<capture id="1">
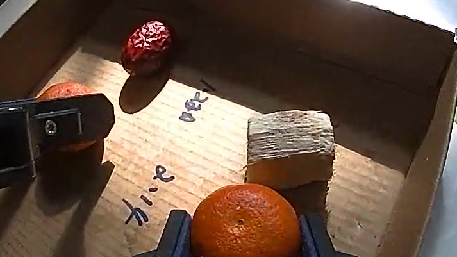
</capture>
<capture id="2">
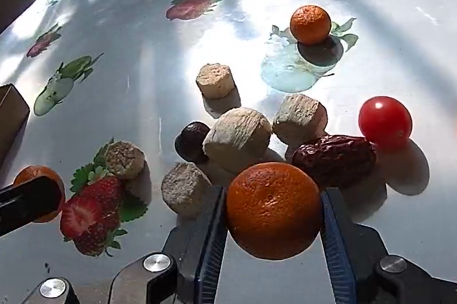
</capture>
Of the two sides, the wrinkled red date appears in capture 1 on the left.
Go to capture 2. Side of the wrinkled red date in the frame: right.
